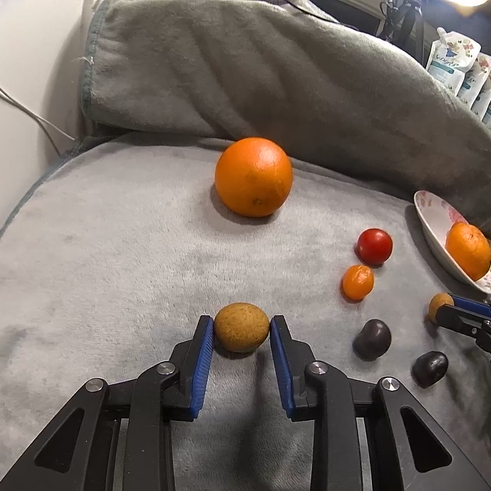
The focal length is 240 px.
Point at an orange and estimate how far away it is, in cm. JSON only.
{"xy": [254, 170], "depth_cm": 16.2}
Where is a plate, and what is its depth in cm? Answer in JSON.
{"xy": [437, 216], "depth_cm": 26.6}
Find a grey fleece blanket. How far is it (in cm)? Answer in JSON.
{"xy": [106, 269], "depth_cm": 13.8}
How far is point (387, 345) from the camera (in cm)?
12.5
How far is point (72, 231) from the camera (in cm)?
15.1
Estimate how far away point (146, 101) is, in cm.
20.5
